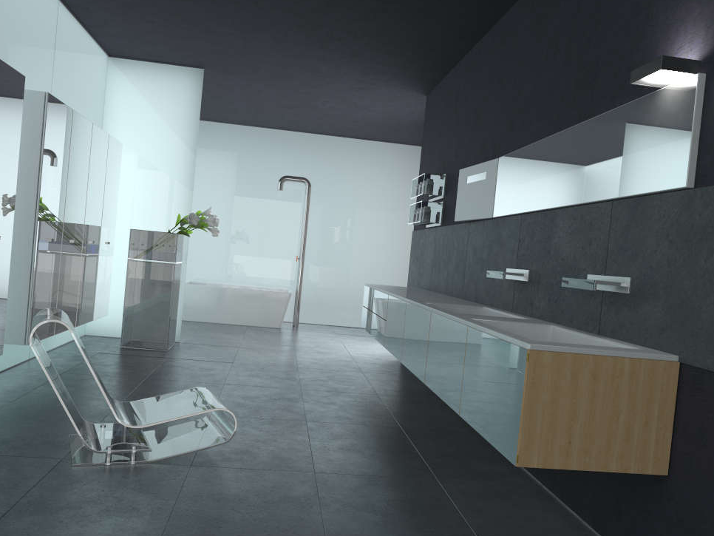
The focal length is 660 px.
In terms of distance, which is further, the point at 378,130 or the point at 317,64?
the point at 378,130

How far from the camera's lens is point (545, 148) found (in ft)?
15.6

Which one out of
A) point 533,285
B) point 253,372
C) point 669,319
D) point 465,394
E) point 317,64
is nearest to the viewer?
point 669,319

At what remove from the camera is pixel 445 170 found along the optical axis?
7852 millimetres

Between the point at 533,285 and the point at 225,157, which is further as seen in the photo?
the point at 225,157

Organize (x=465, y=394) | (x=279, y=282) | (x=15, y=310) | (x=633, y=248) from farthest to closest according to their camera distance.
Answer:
(x=279, y=282), (x=15, y=310), (x=465, y=394), (x=633, y=248)

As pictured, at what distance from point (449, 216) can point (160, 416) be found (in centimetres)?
431

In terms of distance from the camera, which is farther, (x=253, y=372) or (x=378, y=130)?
(x=378, y=130)

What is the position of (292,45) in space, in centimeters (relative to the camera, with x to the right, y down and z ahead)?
(-75, -259, 766)

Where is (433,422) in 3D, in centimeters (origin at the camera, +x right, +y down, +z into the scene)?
(68, 138, 583)

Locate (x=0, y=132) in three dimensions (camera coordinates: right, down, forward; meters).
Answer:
(-2.62, -0.99, 4.83)

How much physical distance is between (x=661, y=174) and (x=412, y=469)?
8.06 feet

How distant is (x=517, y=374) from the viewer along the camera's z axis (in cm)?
301

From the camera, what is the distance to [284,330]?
11571 mm

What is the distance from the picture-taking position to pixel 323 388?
687 cm

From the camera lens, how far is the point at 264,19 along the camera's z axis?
6.89 meters

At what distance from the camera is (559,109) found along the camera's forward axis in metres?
4.68

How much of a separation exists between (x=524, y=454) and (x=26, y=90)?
5.12 meters

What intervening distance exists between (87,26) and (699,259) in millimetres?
7243

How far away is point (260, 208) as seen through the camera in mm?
12919

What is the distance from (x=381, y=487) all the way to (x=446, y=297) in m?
2.89

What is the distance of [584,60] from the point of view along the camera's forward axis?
14.3ft

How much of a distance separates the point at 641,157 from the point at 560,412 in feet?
4.78
